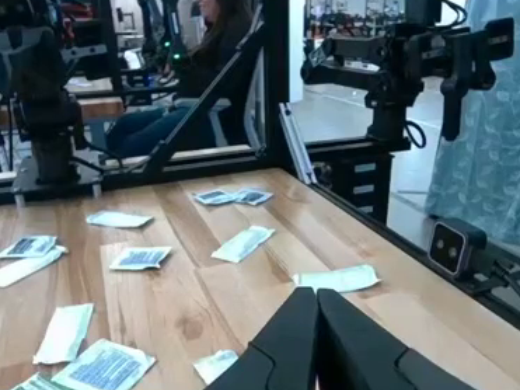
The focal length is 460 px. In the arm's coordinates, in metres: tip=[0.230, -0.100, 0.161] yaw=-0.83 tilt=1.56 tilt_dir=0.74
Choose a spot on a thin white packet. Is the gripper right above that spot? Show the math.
Thin white packet: pixel (67, 328)
Spot straight below the gripper: below the image
Offset right in the image ≈ -0.200 m
Offset up in the image ≈ 0.241 m
Image right, in the arm's axes = (cos(yaw), sin(yaw)) = (cos(-0.83), sin(-0.83)) = (0.675, -0.738)
Image up, in the arm's axes = (-sin(yaw), cos(yaw)) = (0.738, 0.675)
Move = offset right × image right + offset up × image up = -0.200 × (0.675, -0.738) + 0.241 × (0.738, 0.675) = (0.043, 0.310) m
Goal = tip + move = (0.230, -0.100) + (0.043, 0.310) = (0.273, 0.210) m
Length of the move = √(0.043² + 0.310²) = 0.313 m
Lined up (within 0.02 m)? 0.313 ≥ 0.02, so no
